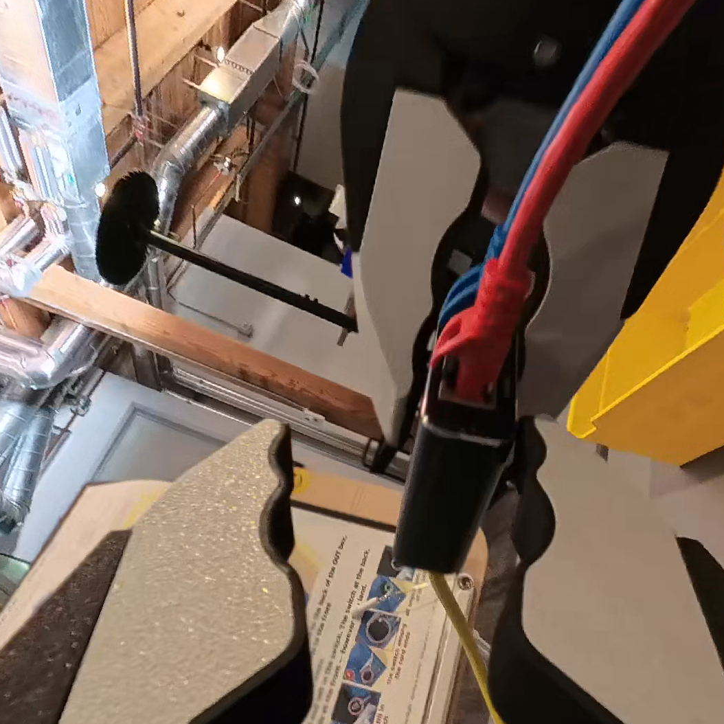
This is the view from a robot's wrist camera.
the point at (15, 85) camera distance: 2844 mm
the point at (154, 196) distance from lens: 2263 mm
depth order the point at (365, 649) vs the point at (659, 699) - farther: the point at (365, 649)
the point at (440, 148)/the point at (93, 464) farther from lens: the point at (93, 464)
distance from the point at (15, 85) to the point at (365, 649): 3176 mm
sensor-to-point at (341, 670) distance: 388 mm
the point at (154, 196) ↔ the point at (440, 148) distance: 2303 mm
